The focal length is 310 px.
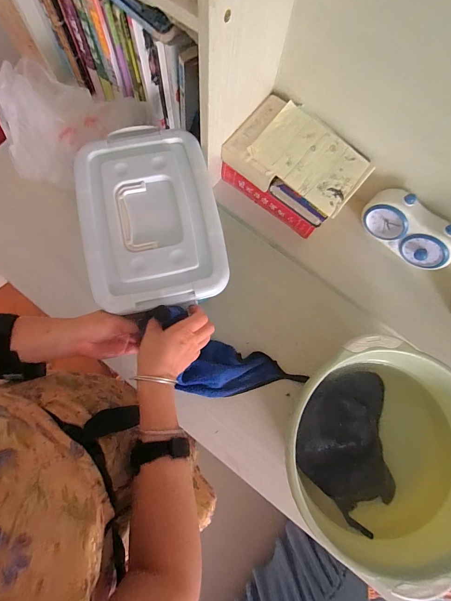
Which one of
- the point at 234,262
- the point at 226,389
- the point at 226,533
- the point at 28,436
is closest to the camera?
the point at 28,436

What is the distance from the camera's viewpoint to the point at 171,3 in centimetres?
33.8

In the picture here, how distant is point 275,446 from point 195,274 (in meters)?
0.340

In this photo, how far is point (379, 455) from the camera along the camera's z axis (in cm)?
49.0

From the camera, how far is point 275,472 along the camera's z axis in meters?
0.526

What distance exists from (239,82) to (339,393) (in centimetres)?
52.0

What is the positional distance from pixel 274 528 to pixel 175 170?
1245 millimetres

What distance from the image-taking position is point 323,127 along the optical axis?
55.8 centimetres

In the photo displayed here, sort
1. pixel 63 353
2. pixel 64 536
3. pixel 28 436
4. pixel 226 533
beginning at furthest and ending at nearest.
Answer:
pixel 226 533, pixel 63 353, pixel 28 436, pixel 64 536

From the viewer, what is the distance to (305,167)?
54.1 cm

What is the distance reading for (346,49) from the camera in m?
0.471

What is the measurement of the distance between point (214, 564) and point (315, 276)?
3.872 feet

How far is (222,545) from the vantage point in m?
1.162

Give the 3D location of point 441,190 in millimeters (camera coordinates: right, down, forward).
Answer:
(358, -183, 532)

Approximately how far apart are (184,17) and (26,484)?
1.522 feet

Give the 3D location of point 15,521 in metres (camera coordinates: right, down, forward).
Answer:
(-0.135, 0.142, 0.187)

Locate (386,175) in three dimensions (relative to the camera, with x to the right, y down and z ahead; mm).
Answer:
(287, -224, 569)

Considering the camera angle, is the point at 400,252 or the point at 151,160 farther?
the point at 400,252

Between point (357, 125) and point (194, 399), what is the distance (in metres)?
0.556

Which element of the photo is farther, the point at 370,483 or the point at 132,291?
the point at 370,483

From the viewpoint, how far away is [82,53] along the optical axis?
23.13 inches

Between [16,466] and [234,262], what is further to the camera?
[234,262]

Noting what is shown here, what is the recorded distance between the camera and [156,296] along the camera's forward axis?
0.431 metres
